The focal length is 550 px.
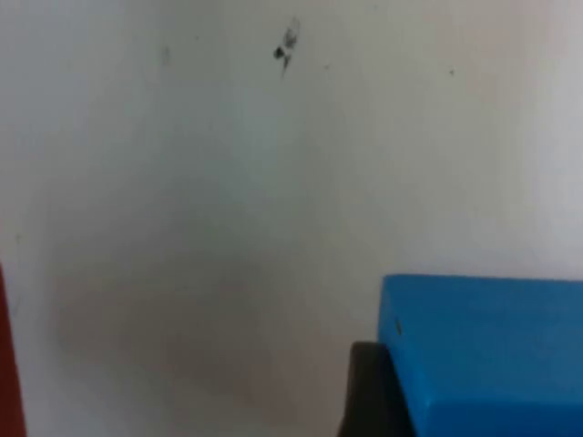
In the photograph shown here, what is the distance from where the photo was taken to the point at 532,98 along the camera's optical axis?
11.5 cm

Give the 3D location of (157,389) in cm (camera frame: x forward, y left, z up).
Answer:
(13.6, 3.3, -3.8)

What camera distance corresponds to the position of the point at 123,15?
0.377 ft

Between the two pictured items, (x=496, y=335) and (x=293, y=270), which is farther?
(x=293, y=270)

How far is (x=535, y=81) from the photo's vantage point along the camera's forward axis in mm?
114

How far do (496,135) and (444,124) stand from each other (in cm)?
1.1

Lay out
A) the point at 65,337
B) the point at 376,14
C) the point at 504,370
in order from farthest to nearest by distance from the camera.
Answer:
the point at 65,337 → the point at 376,14 → the point at 504,370

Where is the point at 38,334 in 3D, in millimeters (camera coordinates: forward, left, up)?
(134, 60, -24)

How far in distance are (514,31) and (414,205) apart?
0.040 metres

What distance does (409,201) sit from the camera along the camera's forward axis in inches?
4.80

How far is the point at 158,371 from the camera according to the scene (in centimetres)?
13.5

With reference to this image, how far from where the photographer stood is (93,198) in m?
0.125

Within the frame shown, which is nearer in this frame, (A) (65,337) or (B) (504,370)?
(B) (504,370)

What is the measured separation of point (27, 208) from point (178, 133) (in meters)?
0.039

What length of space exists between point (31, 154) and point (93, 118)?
0.054ft

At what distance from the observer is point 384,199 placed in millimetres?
122

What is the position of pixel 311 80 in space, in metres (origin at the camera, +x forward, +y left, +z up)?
(0.116, -0.004, 0.032)

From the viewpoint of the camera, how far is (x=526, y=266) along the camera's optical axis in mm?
124

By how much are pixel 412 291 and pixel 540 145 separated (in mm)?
41

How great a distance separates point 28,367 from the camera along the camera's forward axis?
136 mm

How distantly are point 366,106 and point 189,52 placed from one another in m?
0.039

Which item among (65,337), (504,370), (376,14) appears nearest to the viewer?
(504,370)
